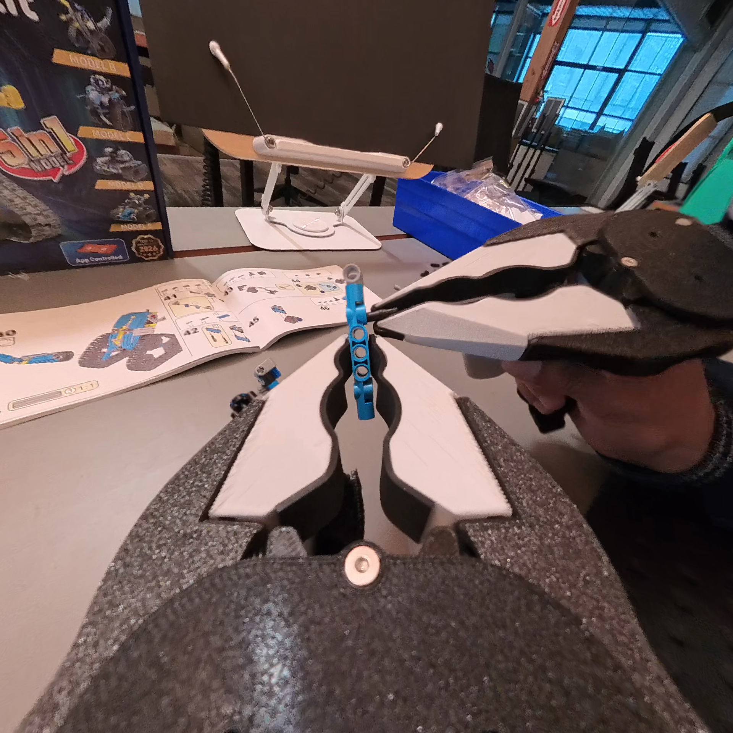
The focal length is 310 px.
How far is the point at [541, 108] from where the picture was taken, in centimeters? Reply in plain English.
The point at [541, 108] lies at roughly 336.8 centimeters from the camera.
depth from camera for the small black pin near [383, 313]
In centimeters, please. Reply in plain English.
From the lens, the small black pin near [383, 313] is about 14.3 centimeters away.
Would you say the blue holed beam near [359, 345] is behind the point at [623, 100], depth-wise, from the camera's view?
no
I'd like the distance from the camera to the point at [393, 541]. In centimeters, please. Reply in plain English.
The depth of the point at [393, 541] is 19.2 centimeters.
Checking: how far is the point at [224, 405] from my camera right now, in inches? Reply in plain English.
Looking through the camera, the point at [224, 405] is about 9.5 inches away.
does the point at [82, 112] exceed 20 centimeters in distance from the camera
yes
